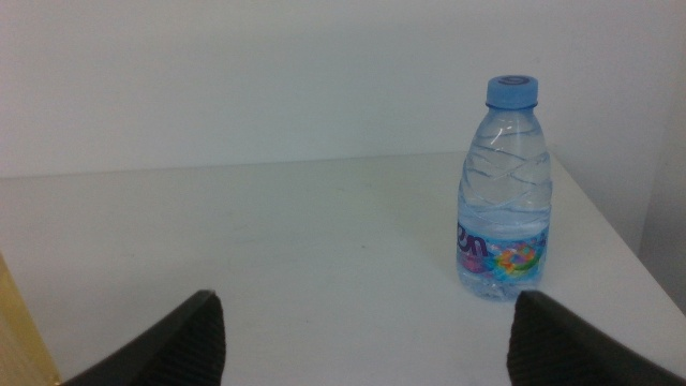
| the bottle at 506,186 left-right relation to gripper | Right |
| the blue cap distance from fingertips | 24.0cm |
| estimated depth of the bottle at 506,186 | 33.6cm |
